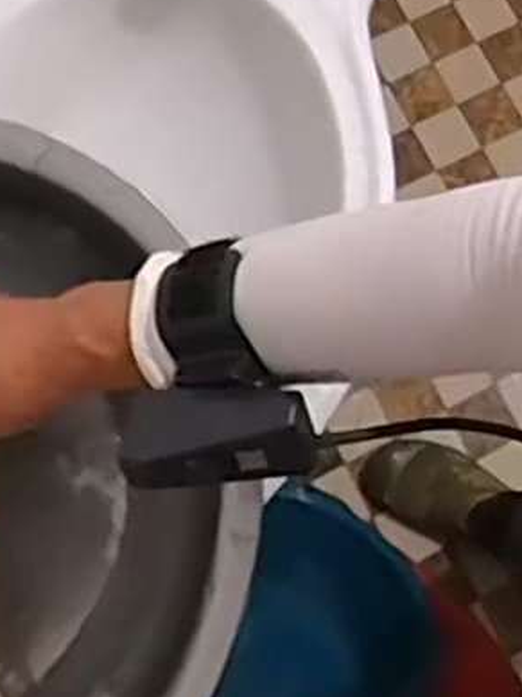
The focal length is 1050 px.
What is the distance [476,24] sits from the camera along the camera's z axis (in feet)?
4.705

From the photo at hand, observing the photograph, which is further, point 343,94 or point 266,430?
point 343,94

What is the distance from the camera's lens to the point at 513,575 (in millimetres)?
1276

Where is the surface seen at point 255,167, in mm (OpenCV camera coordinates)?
(-5, -134, 777)

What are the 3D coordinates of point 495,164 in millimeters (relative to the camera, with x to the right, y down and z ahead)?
(321, -251, 1408)

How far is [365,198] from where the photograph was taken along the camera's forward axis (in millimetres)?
671

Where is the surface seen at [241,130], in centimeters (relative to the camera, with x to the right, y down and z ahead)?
(-1.6, -16.0, 76.7)

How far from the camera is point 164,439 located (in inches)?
16.76

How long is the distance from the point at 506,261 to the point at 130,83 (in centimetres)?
48.7

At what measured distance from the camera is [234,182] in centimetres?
78.6

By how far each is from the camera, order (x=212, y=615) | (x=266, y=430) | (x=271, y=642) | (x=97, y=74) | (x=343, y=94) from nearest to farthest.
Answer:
(x=266, y=430) → (x=212, y=615) → (x=343, y=94) → (x=97, y=74) → (x=271, y=642)

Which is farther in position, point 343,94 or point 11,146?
point 343,94

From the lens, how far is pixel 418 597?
4.054 feet

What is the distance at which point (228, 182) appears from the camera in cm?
78.7

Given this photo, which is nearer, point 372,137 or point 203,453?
point 203,453

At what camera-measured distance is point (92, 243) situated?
605mm

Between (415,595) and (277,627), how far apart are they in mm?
187

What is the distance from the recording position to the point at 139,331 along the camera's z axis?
443mm

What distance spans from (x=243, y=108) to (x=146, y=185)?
0.323 ft

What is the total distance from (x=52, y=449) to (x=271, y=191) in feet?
0.774

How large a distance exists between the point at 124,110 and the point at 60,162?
22.9 cm

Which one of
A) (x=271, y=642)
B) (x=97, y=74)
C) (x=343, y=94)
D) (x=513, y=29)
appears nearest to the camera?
(x=343, y=94)

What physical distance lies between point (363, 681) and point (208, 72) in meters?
0.665
